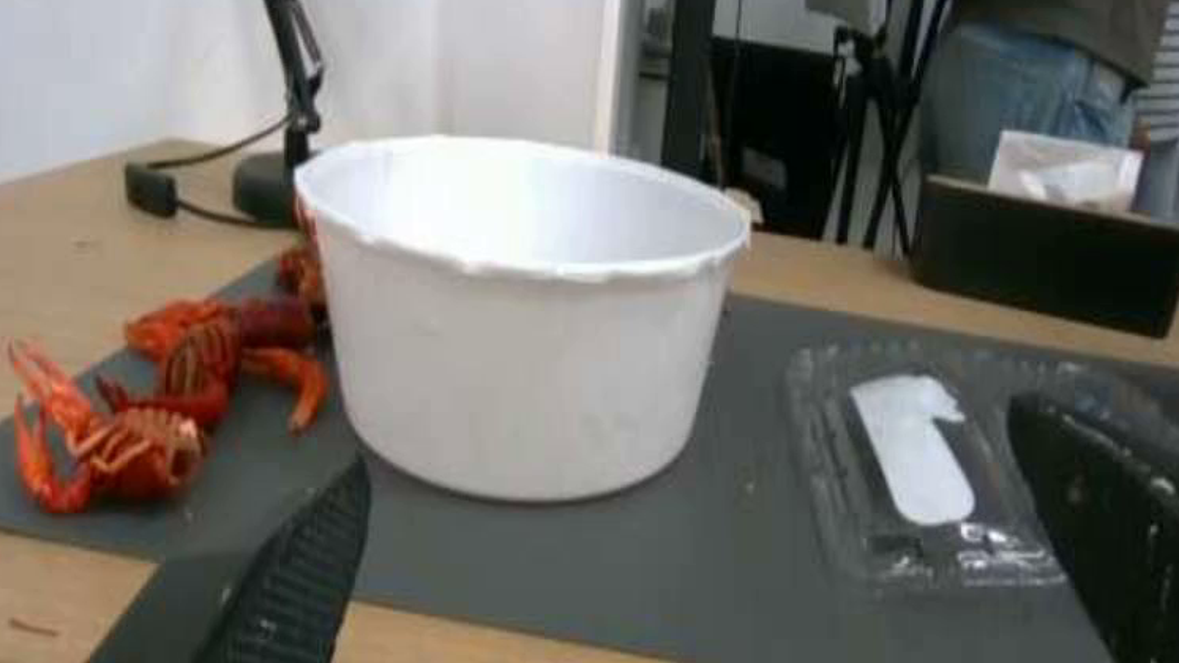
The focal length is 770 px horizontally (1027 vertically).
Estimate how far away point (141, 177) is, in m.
0.633
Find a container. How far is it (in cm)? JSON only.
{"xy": [523, 289], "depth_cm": 29.4}
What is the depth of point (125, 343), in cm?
43.8
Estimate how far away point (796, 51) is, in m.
2.664
